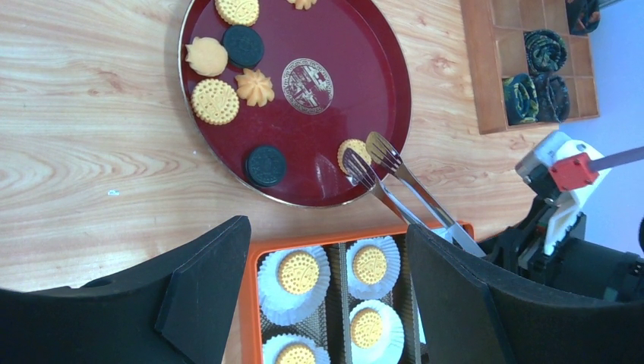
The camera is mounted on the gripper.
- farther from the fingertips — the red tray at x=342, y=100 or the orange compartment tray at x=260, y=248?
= red tray
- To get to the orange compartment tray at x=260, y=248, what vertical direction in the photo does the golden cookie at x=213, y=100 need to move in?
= down
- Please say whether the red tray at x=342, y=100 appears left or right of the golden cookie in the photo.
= right
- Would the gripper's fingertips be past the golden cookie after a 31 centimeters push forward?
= Yes.
